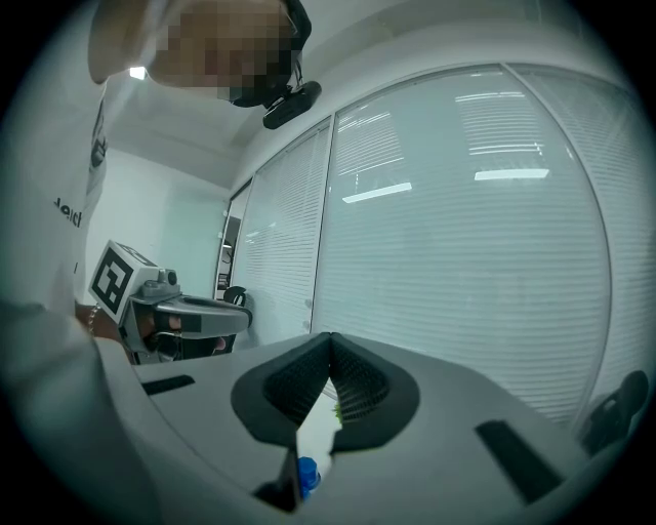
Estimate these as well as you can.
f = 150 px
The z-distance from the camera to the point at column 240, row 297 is 1.026 metres.
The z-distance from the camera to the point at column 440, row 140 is 0.401 metres.
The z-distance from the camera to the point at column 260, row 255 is 1.045 metres.
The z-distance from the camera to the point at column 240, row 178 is 1.792 metres.
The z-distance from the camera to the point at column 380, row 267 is 0.505 metres.
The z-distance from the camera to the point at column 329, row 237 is 0.669 metres.
